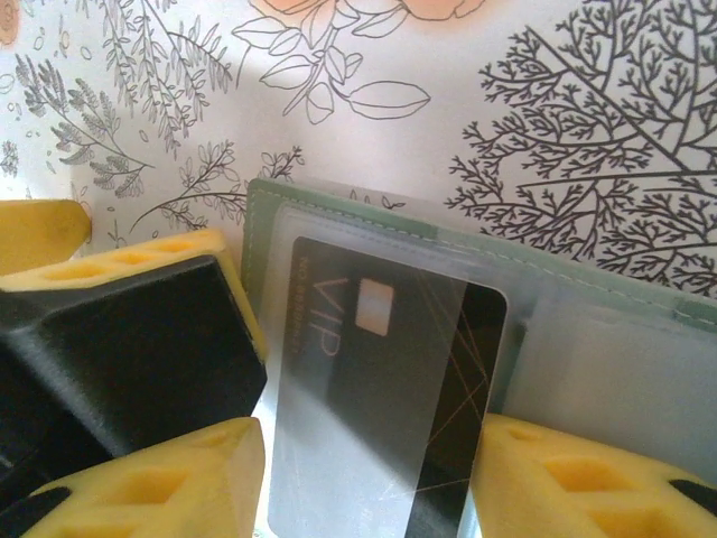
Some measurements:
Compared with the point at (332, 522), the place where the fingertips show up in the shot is higher.
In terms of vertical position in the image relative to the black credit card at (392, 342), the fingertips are further down.
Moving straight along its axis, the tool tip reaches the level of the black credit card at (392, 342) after 0.5 in.
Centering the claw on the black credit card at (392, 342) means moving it 0.2 in to the right and 0.6 in up.
